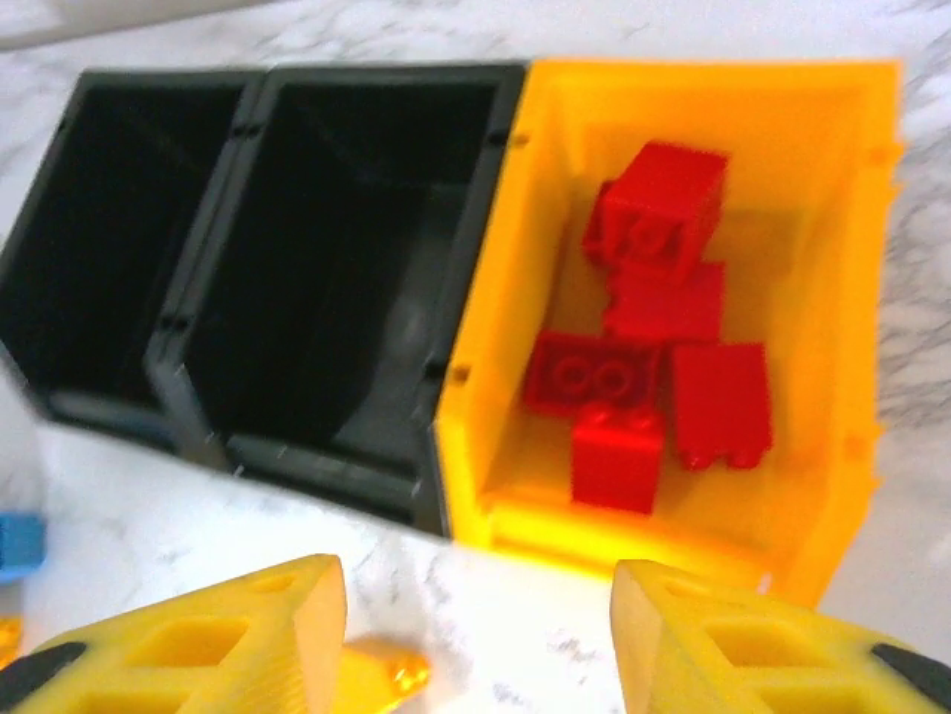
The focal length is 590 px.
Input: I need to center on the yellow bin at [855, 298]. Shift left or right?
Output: Right
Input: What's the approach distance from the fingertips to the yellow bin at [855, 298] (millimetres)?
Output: ~90 mm
